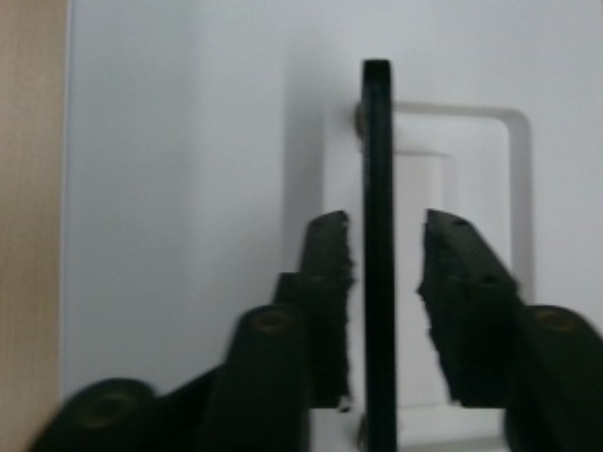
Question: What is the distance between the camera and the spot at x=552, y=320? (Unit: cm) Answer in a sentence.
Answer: In camera coordinates, the spot at x=552, y=320 has a depth of 7 cm.

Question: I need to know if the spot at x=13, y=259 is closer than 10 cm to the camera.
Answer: No.

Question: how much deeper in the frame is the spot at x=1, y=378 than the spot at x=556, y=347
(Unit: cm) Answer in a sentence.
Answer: The camera's distance to the spot at x=1, y=378 is greater than its distance to the spot at x=556, y=347 by 20 cm.

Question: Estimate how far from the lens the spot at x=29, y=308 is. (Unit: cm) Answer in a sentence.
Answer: Seen from the camera, the spot at x=29, y=308 lies at a depth of 27 cm.

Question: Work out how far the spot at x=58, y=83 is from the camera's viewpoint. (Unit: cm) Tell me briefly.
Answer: The spot at x=58, y=83 is at a depth of 27 cm.

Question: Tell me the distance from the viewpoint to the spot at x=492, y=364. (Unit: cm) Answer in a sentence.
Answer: The distance from the camera to the spot at x=492, y=364 is 7 cm.

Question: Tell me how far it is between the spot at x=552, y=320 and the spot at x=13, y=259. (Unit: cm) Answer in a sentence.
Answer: The segment joining the spot at x=552, y=320 and the spot at x=13, y=259 has a length of 28 cm.

